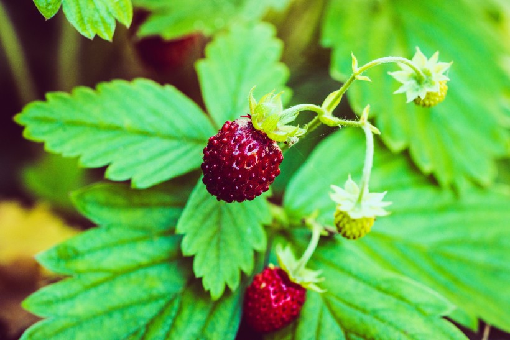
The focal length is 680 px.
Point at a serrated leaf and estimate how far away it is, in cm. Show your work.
Location: (123, 129)
Endpoints: (15, 118), (207, 138)
Size in pixels = √((207 − 15)² + (138 − 118)²) = 193 px
Actual size ≈ 3.7 cm
Distance = focal length × actual size ÷ size in pixels = 680 × 3.7 ÷ 193 = 13.0 cm
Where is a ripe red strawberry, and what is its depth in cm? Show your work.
Location: (240, 162)
Endpoints: (216, 197), (260, 131)
Size in pixels = √((260 − 216)² + (197 − 131)²) = 79 px
Actual size ≈ 1.2 cm
Distance = focal length × actual size ÷ size in pixels = 680 × 1.2 ÷ 79 = 10.3 cm
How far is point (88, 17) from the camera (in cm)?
10.8
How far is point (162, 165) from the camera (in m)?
0.13
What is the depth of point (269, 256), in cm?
13.4
